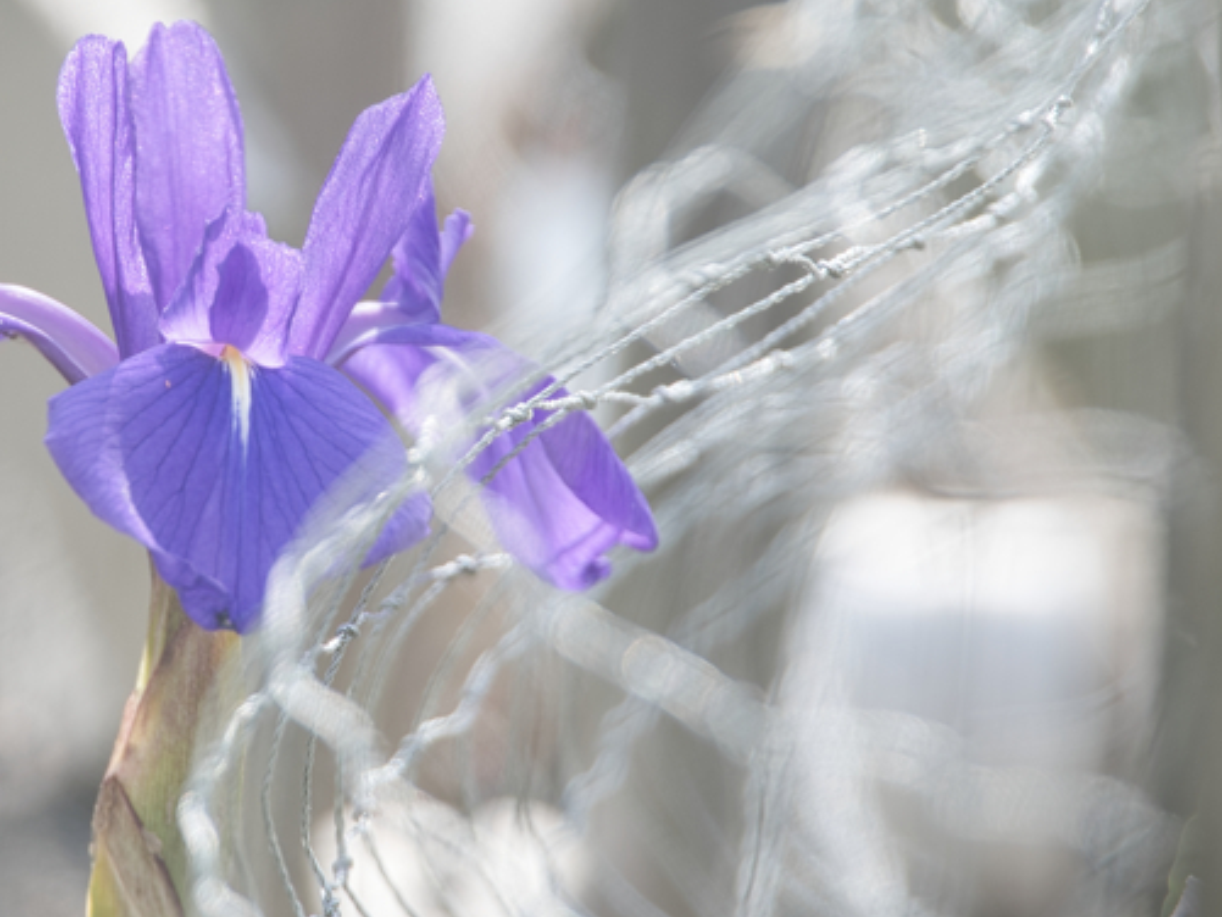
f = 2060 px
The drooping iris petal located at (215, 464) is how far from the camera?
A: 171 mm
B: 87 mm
A
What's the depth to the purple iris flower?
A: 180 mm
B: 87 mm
A
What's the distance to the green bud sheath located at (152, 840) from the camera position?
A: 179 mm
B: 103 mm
A
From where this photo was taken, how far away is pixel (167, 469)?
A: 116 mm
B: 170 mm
B
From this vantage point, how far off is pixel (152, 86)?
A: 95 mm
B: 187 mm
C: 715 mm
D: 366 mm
B
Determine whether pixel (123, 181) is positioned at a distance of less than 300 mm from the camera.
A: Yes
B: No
A
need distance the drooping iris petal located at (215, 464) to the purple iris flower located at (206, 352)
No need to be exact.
13 mm
